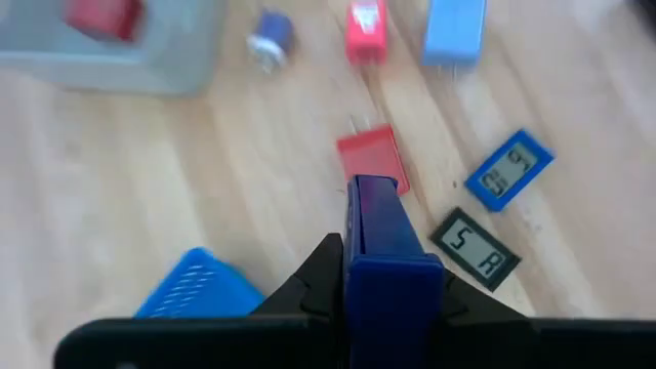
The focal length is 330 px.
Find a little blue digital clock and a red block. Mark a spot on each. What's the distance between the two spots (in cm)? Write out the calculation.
Little blue digital clock: pixel (520, 159), depth ≈ 26.2 cm
Red block: pixel (367, 149), depth ≈ 26.4 cm
Difference in the image plane ≈ 12.2 cm
Depth difference = 26.4 - 26.2 = 0.2 cm
Total distance = √(difference in the image plane² + depth difference²) = √(12.2² + 0.2²) = 12.2 cm
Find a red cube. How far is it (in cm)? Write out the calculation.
Pixel: (365, 25)
Edge pixels: (345, 32), (385, 32)
Apparent size = 385 - 345 = 40 px
True size ≈ 3.3 cm
Distance = focal length × true size / apparent size = 330 × 3.3 / 40 = 27.2 cm
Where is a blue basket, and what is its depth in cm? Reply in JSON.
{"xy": [203, 290], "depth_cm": 28.8}
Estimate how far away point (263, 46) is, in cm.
28.5
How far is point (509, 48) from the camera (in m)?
0.288
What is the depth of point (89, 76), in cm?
28.3
